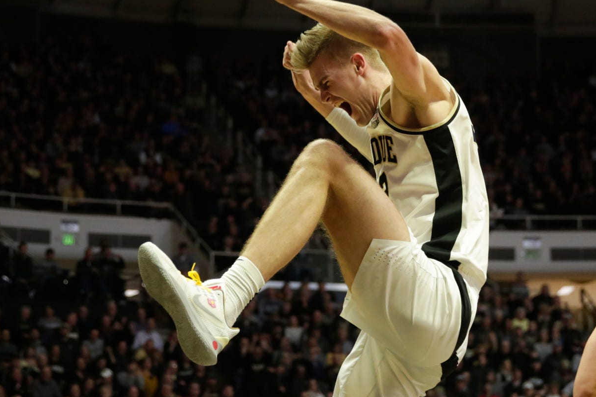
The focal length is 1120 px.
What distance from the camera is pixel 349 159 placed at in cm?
417

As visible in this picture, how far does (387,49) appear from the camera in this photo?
4.08 meters

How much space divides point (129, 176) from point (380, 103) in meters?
19.4

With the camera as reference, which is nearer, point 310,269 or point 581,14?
point 310,269

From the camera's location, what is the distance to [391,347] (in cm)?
432

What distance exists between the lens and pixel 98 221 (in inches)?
904

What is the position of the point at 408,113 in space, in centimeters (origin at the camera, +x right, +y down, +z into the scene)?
(43, -33, 438)

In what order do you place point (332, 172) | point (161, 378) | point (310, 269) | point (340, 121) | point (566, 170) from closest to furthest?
point (332, 172), point (340, 121), point (161, 378), point (310, 269), point (566, 170)

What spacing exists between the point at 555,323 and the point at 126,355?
8.20 metres

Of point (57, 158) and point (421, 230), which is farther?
point (57, 158)

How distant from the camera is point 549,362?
19.1 meters

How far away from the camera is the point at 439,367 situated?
4.43 meters

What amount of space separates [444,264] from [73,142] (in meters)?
20.2

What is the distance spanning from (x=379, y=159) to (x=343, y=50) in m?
0.47

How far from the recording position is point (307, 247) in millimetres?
22259

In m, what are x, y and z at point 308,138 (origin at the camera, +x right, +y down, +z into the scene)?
(0.24, -1.44, 27.10)

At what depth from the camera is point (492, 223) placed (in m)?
25.7

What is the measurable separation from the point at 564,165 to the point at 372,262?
77.8ft

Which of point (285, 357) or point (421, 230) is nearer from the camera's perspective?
point (421, 230)

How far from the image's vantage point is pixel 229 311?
13.0 feet

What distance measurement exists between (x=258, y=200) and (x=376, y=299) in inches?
785

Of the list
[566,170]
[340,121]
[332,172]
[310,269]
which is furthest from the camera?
[566,170]

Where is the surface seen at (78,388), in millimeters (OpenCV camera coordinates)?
(-3092, 2684, 15703)
